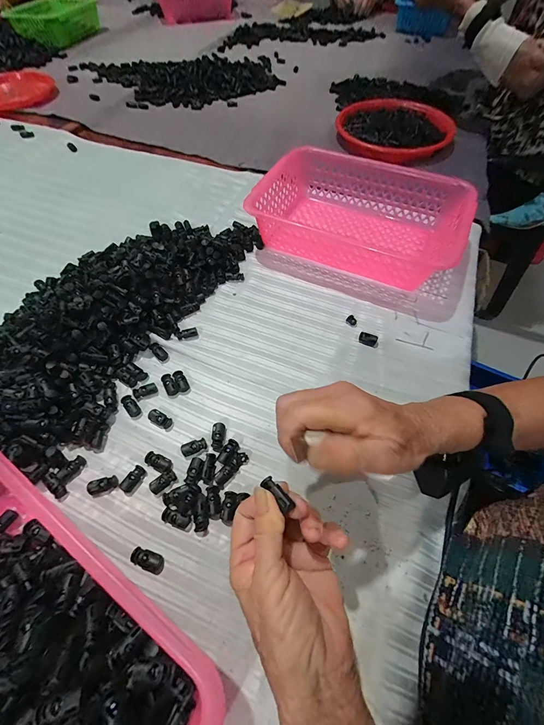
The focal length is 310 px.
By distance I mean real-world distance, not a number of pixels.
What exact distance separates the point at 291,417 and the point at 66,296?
35.5 centimetres

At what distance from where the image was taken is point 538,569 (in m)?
0.199

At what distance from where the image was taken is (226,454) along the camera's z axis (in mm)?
332

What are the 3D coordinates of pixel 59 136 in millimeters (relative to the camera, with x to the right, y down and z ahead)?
(-472, -501, 690)

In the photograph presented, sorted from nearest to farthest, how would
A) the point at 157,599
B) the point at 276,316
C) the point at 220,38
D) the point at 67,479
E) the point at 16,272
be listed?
the point at 157,599, the point at 67,479, the point at 276,316, the point at 16,272, the point at 220,38

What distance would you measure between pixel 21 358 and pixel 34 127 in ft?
2.223

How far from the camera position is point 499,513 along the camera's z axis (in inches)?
10.02

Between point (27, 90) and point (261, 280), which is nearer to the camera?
point (261, 280)

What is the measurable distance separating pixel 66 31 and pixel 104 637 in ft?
4.996

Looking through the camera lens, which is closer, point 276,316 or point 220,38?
point 276,316

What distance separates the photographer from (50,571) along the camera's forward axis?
0.247m

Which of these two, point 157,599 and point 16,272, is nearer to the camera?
point 157,599

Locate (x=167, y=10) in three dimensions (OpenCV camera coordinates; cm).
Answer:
(-34.2, -115.4, 101.8)

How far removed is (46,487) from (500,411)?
428 millimetres

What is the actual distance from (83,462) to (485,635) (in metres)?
0.372

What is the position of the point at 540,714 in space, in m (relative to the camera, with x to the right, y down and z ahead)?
(0.140, 0.183, 0.162)

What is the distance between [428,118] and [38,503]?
2.643 feet

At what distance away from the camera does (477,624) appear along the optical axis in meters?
0.214

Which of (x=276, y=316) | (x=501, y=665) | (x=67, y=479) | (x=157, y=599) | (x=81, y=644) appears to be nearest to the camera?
(x=501, y=665)

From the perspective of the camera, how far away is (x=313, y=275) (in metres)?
0.472

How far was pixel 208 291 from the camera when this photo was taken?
451 mm

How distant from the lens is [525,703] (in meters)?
0.169

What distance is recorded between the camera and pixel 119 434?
1.143ft
